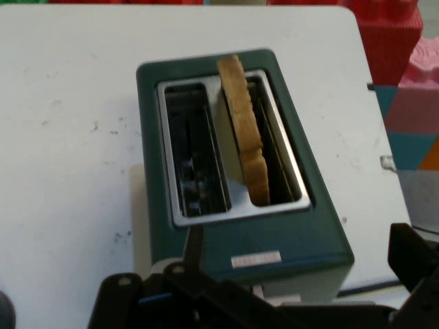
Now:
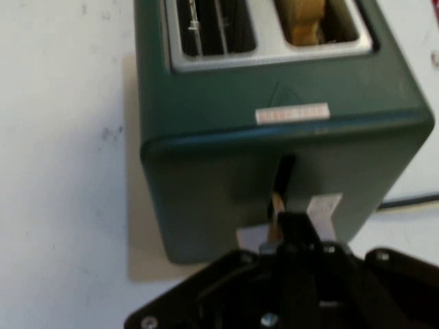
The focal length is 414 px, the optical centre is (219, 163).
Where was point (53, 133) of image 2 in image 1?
[73, 238]
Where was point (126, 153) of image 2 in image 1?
[133, 253]
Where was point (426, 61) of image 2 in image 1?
[376, 164]
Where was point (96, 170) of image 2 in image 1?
[108, 269]
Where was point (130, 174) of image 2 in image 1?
[136, 272]
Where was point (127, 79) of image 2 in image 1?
[133, 187]
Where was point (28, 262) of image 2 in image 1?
out of view
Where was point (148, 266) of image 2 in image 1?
out of view
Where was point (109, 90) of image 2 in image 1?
[118, 198]
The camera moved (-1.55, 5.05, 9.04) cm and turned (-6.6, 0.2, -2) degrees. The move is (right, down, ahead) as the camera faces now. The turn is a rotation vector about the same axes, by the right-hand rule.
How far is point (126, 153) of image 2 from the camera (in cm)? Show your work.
Match in image 1: (133, 253)
Lens distortion: small
With the camera's turn undone = (133, 253) rotated by (6.6, -0.2, 2) degrees = (131, 201)
Disparity in y = 201 - 153 = 48 px
Pixels from centre = 201 - 163 = 38 px
Depth = (focal length * move down - pixels from centre * move ahead) / disparity = (414 * 5.05 - 38 * 9.04) / 48 = (2090.7 - 343.52) / 48 = 1747.18 / 48 = 36.4 cm
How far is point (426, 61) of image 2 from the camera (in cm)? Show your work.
Match in image 1: (376, 164)
Lens distortion: small
With the camera's turn undone = (376, 164) rotated by (6.6, -0.2, 2) degrees = (376, 122)
Disparity in y = 122 - 61 = 61 px
Pixels from centre = 122 - 163 = -41 px
Depth = (focal length * move down - pixels from centre * move ahead) / disparity = (414 * 5.05 - (-41) * 9.04) / 61 = (2090.7 - (-370.64)) / 61 = 2461.34 / 61 = 40.3 cm
